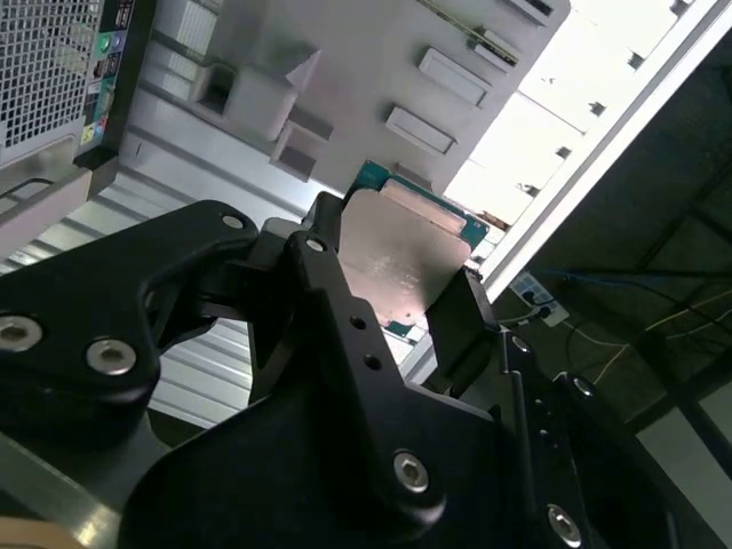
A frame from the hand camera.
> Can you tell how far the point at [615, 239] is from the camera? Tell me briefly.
Approximately 130.3 cm.
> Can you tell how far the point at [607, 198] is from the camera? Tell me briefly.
Approximately 123.9 cm.
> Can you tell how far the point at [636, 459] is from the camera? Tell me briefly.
Approximately 9.2 cm.
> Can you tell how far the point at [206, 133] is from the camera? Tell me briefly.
Approximately 37.7 cm.
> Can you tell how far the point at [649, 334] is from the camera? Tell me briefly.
Approximately 145.8 cm.
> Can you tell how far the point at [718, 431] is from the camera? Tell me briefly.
Approximately 110.1 cm.
